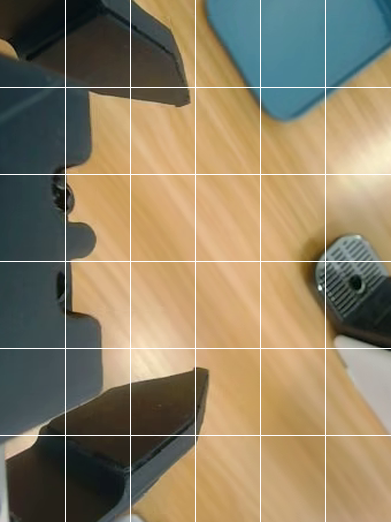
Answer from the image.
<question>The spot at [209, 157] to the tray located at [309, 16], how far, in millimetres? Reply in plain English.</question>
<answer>The spot at [209, 157] and the tray located at [309, 16] are 212 millimetres apart.</answer>
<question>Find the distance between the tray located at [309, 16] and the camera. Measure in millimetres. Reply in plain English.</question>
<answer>Along the camera's viewing axis, the tray located at [309, 16] is 396 millimetres out.</answer>
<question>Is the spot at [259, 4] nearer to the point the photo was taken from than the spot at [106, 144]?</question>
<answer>No.</answer>
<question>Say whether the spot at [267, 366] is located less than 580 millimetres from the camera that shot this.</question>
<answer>Yes.</answer>
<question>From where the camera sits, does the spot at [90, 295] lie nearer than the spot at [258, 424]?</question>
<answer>Yes.</answer>
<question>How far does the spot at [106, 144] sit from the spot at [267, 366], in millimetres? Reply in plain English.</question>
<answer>The vector from the spot at [267, 366] to the spot at [106, 144] has a length of 291 millimetres.</answer>
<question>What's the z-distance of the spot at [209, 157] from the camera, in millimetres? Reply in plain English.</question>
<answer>The spot at [209, 157] has a depth from the camera of 362 millimetres.</answer>
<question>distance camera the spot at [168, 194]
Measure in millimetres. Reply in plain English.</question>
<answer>The camera sees the spot at [168, 194] at a depth of 348 millimetres.</answer>
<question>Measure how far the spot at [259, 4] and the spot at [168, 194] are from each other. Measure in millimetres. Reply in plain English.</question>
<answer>The distance separating the spot at [259, 4] and the spot at [168, 194] is roughly 241 millimetres.</answer>
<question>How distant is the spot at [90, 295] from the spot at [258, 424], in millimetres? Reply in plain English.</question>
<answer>The segment joining the spot at [258, 424] and the spot at [90, 295] has a length of 231 millimetres.</answer>
